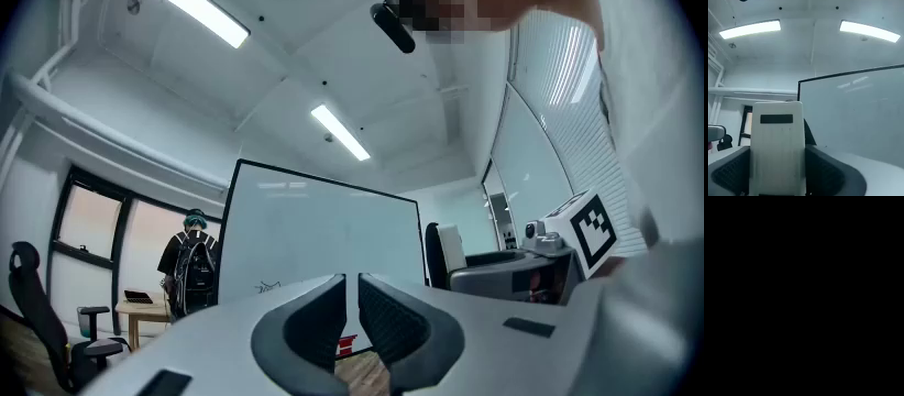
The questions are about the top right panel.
Operator: Assess if the eraser at column 776, row 155 is at a larger distance from the camera than the spot at pixel column 744, row 116. Answer yes or no.
Robot: No.
Operator: Order the spot at pixel column 780, row 160 and the spot at pixel column 718, row 129 by distance to the camera: which is closest?
Robot: The spot at pixel column 780, row 160.
Operator: Range to the spot at pixel column 865, row 115, in millimeters?
Robot: Approximately 622 millimetres.
Operator: need distance the spot at pixel column 780, row 160 to the eraser at column 776, row 155
Measure in millimeters.
Robot: Approximately 6 millimetres.
Operator: How far away does the spot at pixel column 764, row 51 sit from the point where this was shot, in millimeters?
Robot: Approximately 2457 millimetres.
